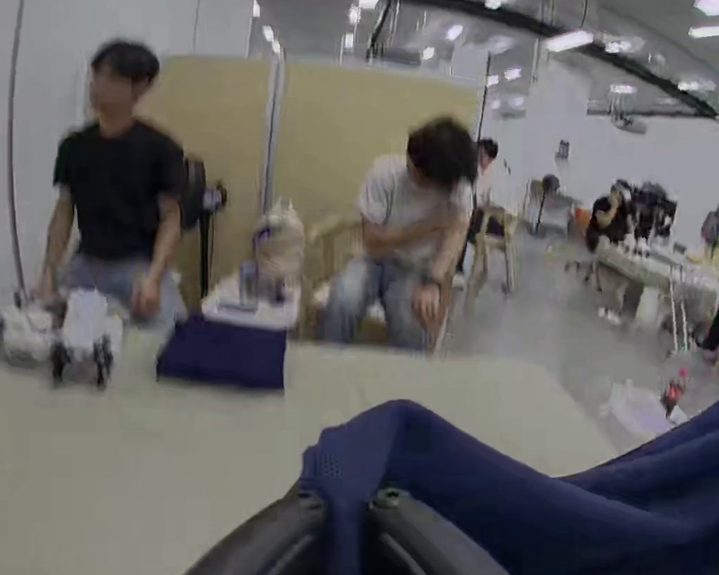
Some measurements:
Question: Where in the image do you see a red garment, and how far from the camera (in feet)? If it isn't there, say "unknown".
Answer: unknown

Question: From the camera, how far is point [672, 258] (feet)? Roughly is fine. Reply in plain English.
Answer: Close to 9 feet.

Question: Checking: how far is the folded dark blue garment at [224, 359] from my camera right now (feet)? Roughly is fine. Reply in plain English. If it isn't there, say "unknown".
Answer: 3 feet, roughly.

